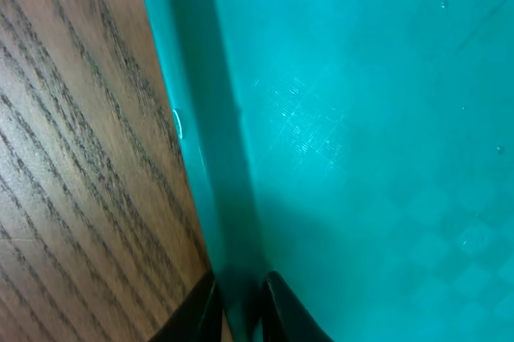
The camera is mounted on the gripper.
alignment move for the teal tray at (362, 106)?
3.6 cm to the right, 5.0 cm up
How much approach distance remains between the fingertips and the teal tray?
2.0 cm
